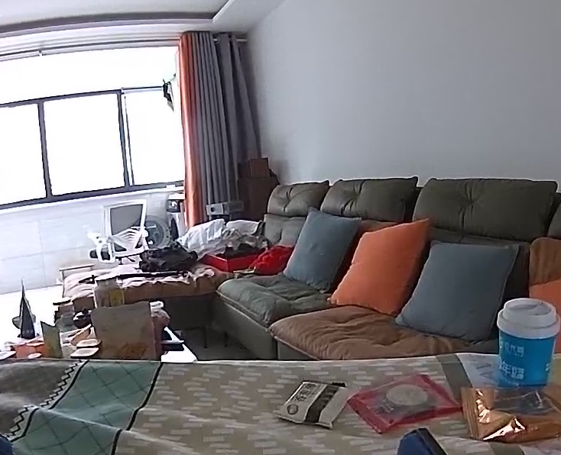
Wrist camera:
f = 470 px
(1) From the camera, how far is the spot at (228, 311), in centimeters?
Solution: 225.9 centimeters
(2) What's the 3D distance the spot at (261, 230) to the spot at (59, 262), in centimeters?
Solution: 248.5 centimeters
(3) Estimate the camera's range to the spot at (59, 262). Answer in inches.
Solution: 173.9 inches
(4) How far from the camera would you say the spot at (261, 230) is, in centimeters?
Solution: 313.8 centimeters
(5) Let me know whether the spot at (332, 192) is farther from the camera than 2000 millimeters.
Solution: yes
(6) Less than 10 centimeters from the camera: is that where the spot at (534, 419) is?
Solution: no
